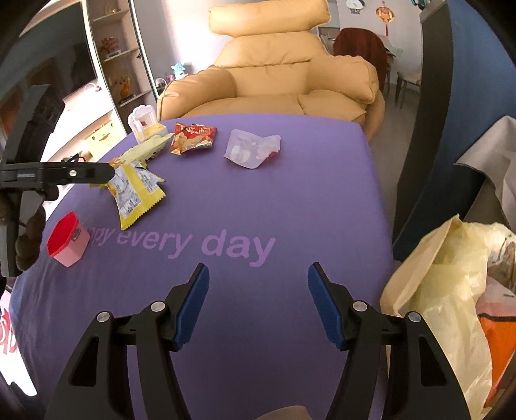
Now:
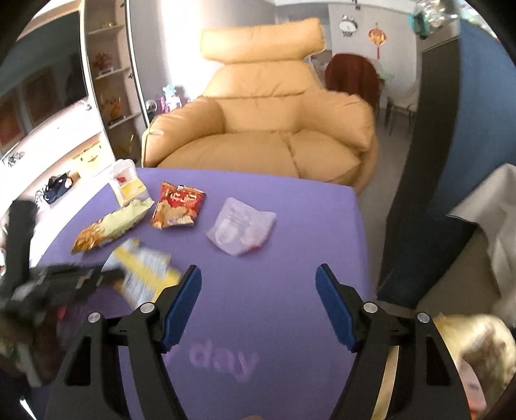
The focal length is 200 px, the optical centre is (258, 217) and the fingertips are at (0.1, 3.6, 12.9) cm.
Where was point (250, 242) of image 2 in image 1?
[264, 157]
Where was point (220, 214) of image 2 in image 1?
[229, 142]
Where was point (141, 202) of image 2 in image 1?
[161, 136]
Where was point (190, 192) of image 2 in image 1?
[203, 127]
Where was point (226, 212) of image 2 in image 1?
[234, 141]
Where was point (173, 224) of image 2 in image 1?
[192, 148]
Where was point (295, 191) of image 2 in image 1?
[302, 125]
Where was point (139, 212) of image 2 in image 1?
[159, 142]
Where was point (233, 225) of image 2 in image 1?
[244, 149]
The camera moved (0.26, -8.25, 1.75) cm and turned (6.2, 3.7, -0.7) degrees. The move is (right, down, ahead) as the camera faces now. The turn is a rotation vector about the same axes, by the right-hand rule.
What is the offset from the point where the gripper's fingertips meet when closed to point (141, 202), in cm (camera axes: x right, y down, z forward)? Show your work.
In image 1: (161, 136)
Lens distortion: too large to triangulate
Depth ~ 27.1 cm
Right of the camera ~ -18.1 cm
Down from the camera ~ -2.4 cm
Offset = (right, down, depth) - fingertips = (-18.1, -2.4, 27.1) - (0.1, 3.6, 12.9) = (-18.2, -6.0, 14.2) cm
Between the fingers? no
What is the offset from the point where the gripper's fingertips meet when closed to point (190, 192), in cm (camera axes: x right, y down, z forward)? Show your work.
In image 1: (203, 127)
Lens distortion: too large to triangulate
Depth ~ 29.2 cm
Right of the camera ~ -10.3 cm
Down from the camera ~ -3.9 cm
Offset = (right, down, depth) - fingertips = (-10.3, -3.9, 29.2) - (0.1, 3.6, 12.9) = (-10.4, -7.5, 16.3) cm
Between the fingers? no
